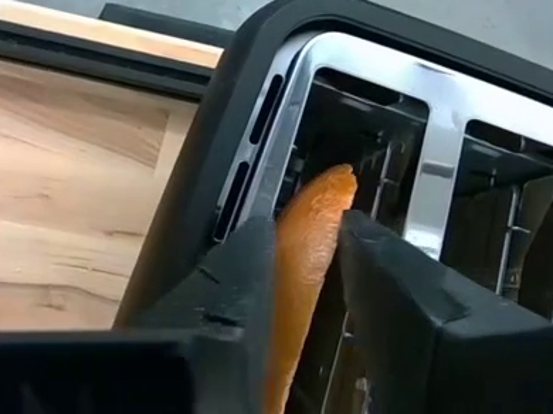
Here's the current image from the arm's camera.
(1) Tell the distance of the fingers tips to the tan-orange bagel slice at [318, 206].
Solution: Approx. 0.013 m
